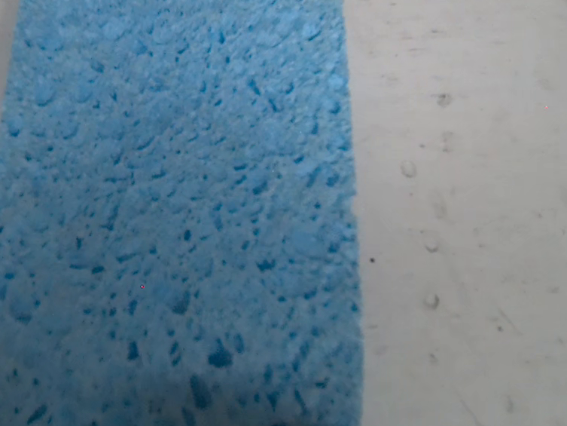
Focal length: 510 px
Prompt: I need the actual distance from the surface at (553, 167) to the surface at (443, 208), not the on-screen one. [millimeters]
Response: 32 millimeters

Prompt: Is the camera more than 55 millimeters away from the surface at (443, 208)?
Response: yes

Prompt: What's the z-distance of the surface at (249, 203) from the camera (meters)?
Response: 0.105 meters

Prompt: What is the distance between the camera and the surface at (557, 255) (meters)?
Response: 0.143 meters

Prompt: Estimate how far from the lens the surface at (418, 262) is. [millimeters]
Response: 131 millimeters

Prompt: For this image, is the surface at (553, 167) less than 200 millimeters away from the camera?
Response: yes

